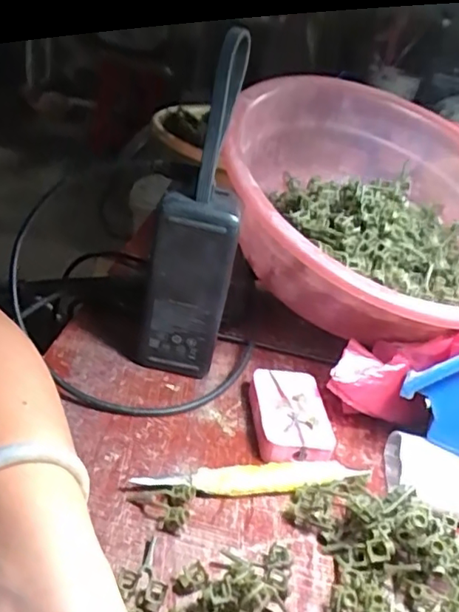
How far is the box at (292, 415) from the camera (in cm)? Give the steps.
Edge pixels: (292, 371), (292, 460)
Real size across the line of sight ≈ 6.0 cm
Apparent size = 460 - 371 = 89 px
Focal length ≈ 580 px
Depth = focal length × real size / apparent size = 580 × 6.0 / 89 = 39.1 cm
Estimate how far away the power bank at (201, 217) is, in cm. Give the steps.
Edge pixels: (232, 28), (172, 372)
Real size across the line of sight ≈ 22.2 cm
Apparent size = √((232 - 172)² + (372 - 28)²) = 349 px
Depth = focal length × real size / apparent size = 580 × 22.2 / 349 = 36.9 cm
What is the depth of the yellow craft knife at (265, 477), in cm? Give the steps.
Edge pixels: (130, 485), (345, 468)
Real size across the line of sight ≈ 12.9 cm
Apparent size = √((345 - 130)² + (485 - 468)²) = 216 px
Depth = focal length × real size / apparent size = 580 × 12.9 / 216 = 34.6 cm
